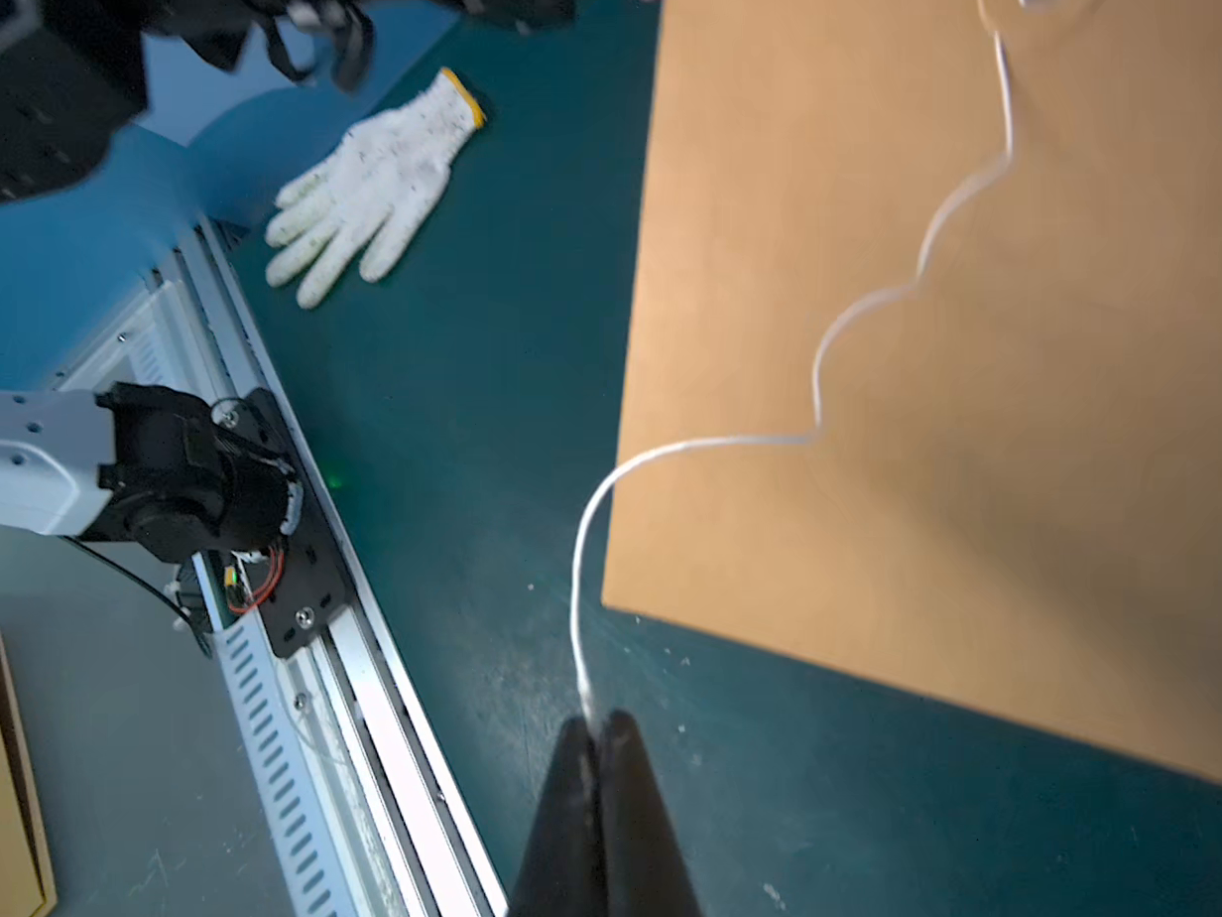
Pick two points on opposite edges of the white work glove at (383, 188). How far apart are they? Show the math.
Actual span: about 22.6 cm
Edge pixels: (273, 287), (466, 115)
Apparent span = sqrt((466 - 273)^2 + (287 - 115)^2) = 259 px
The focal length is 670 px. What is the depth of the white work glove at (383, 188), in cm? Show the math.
Distance = focal length * actual span / apparent span = 670 * 22.6 / 259 = 58.5 cm
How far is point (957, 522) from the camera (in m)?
0.168
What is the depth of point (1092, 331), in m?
0.152
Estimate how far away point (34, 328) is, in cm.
67.1
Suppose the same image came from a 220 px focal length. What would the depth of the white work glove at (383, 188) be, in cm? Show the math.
Distance = focal length * actual span / apparent span = 220 * 22.6 / 259 = 19.2 cm
